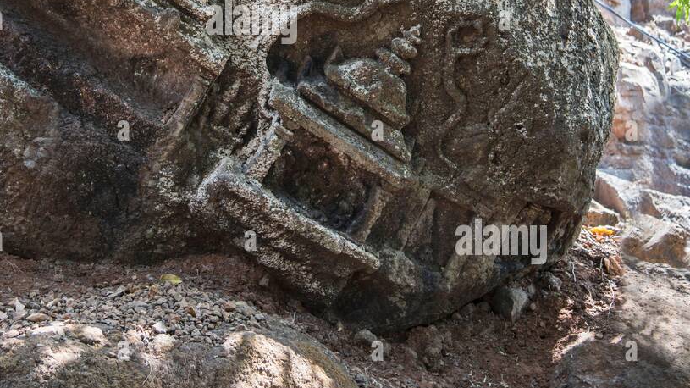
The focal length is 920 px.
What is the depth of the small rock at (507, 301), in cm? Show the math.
Opposite edges: (489, 302), (531, 302)
Physical size ~ 25.1 cm
Size in the image = 531 - 489 = 42 px
Distance from the camera = focal length * physical size / size in the image = 920 * 25.1 / 42 = 549.8 cm
